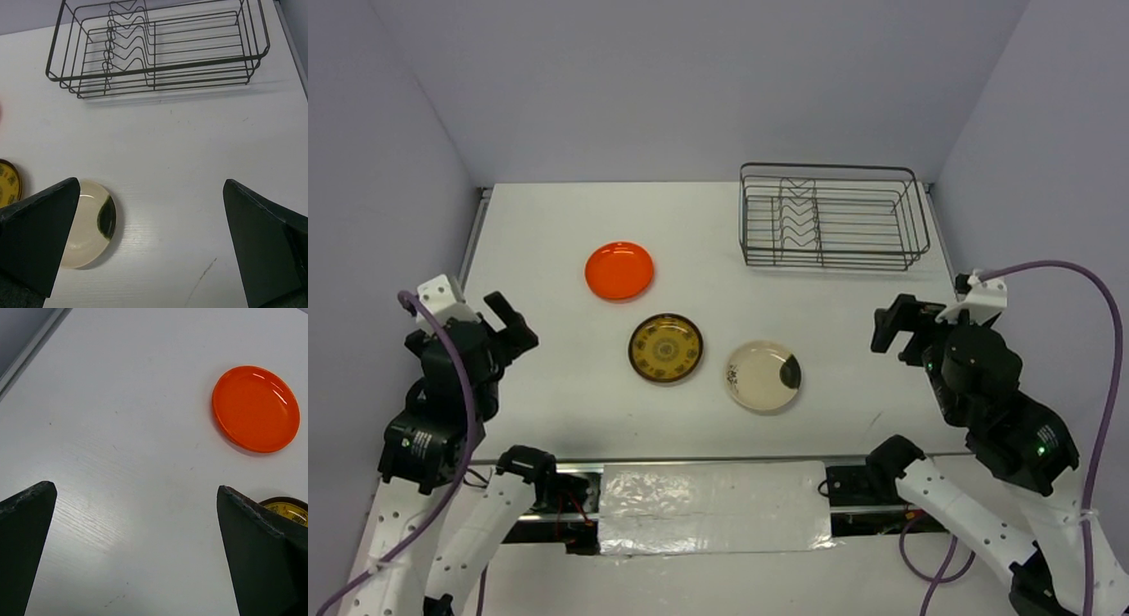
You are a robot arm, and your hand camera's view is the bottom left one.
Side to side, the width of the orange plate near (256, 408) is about 152 millimetres.
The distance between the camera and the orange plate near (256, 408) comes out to 488 millimetres.
